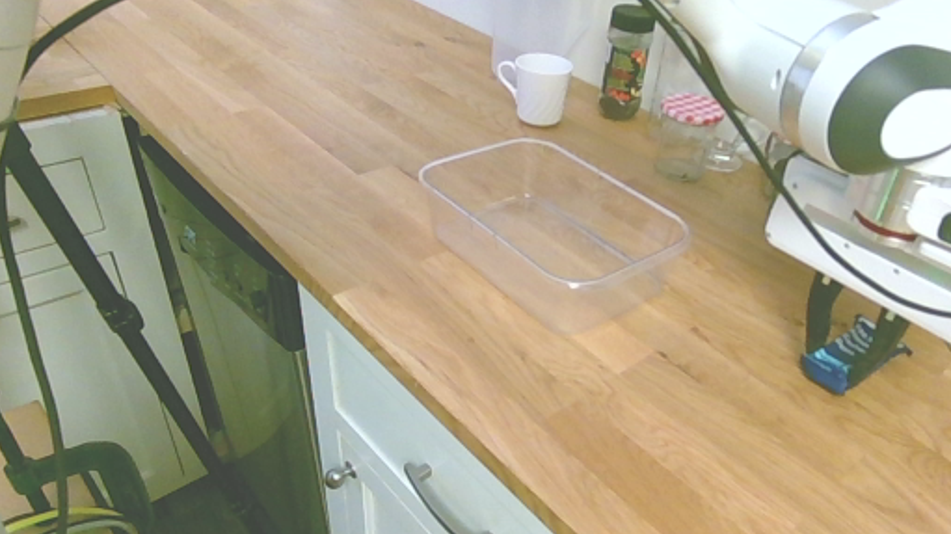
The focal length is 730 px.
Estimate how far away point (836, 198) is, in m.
0.584
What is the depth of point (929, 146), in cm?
44.8
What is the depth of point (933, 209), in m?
0.508
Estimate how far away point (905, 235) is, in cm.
54.3
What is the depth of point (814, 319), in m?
0.649
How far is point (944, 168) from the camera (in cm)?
49.8
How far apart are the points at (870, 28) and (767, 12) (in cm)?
7.6
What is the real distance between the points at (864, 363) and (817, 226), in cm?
12.7
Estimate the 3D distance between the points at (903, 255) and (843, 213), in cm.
5.6
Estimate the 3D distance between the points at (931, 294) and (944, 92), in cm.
18.0
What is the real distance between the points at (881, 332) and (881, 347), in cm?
1.4
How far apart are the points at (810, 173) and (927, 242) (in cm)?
11.3
